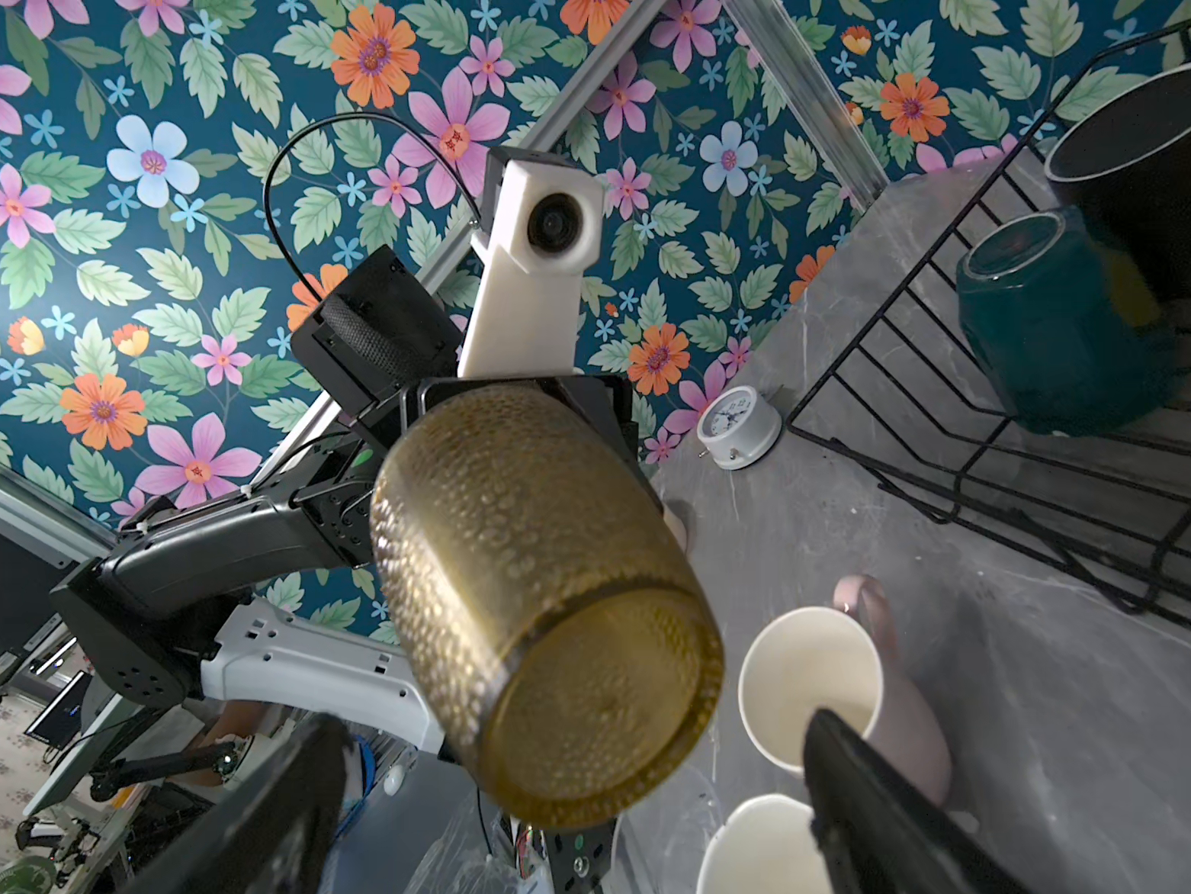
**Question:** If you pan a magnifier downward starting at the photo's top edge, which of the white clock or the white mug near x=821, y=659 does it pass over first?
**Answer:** the white clock

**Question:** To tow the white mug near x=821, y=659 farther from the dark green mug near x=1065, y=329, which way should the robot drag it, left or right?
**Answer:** left

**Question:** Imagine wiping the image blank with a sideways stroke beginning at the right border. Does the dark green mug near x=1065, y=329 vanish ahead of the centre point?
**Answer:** yes

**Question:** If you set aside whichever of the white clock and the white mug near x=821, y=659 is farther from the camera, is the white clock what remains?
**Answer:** no

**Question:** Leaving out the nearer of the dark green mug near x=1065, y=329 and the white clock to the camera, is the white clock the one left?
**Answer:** yes

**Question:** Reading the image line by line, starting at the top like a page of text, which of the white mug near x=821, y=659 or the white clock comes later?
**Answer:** the white mug

